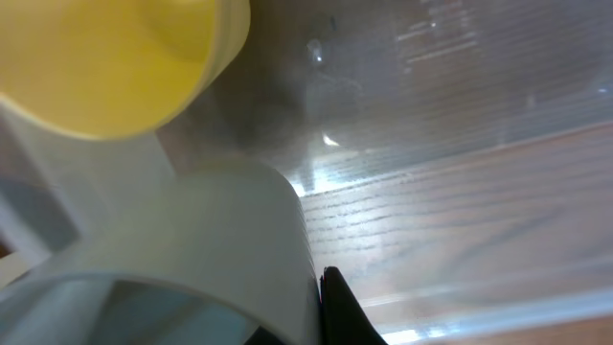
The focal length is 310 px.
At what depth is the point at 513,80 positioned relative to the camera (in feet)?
0.535

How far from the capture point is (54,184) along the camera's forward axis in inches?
7.83

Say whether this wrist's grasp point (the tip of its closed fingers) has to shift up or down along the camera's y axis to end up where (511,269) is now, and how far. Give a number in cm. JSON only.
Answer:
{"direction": "down", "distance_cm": 3.3}

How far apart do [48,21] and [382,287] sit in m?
0.231

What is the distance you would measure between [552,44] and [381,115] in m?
0.091

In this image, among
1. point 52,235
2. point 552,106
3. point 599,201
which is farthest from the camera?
point 52,235

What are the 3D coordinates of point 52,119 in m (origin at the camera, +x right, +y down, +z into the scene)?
(-0.076, -0.016, 0.091)

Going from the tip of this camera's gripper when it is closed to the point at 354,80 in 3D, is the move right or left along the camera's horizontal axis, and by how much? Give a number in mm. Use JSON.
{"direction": "right", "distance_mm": 25}

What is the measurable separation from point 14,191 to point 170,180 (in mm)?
107

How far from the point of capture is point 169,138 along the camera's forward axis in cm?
18.3

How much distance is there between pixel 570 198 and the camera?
190 millimetres

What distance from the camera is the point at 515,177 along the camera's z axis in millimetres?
186

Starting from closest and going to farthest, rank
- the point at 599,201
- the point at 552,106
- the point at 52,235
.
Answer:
the point at 552,106 < the point at 599,201 < the point at 52,235

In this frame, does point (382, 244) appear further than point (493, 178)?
Yes

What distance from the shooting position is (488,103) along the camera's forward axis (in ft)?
0.553

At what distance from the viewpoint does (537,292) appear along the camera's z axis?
0.221 meters

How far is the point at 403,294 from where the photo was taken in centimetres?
22.5

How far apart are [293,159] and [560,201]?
16.8 cm

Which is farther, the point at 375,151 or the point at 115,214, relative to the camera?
the point at 115,214

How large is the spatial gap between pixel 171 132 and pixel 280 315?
14.9 cm

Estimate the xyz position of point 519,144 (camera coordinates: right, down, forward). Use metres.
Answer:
(0.121, -0.017, 0.177)

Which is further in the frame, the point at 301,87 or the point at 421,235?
the point at 421,235

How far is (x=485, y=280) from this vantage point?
21.8cm

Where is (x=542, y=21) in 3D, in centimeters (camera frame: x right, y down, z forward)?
(11.5, -7.5, 15.2)

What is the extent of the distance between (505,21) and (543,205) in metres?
0.115

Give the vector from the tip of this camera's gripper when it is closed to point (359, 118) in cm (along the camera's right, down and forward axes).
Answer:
(2.9, -6.4, 7.9)

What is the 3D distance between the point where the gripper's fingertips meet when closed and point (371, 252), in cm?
12.5
